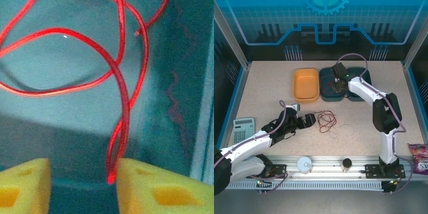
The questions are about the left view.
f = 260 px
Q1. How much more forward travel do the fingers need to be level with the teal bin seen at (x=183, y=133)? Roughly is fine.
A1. 4 cm

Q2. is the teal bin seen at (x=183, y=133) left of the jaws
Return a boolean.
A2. false

